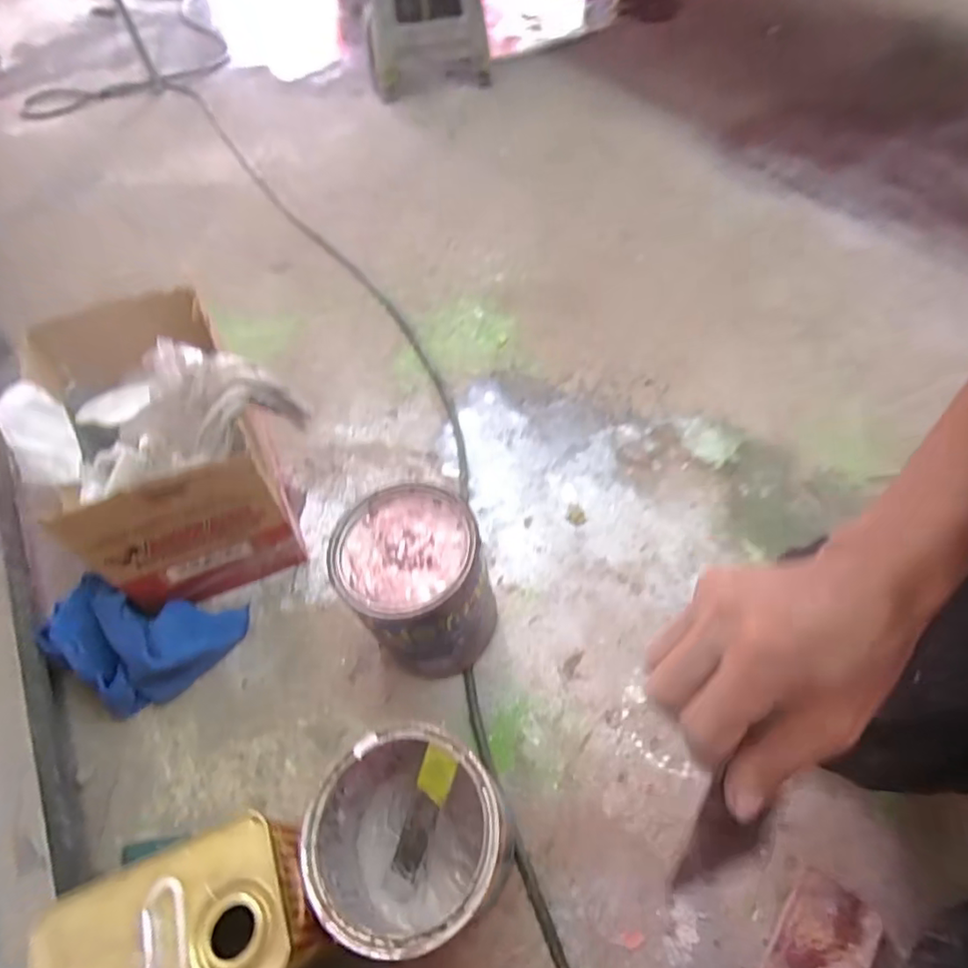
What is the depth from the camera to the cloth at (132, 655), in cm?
70.9
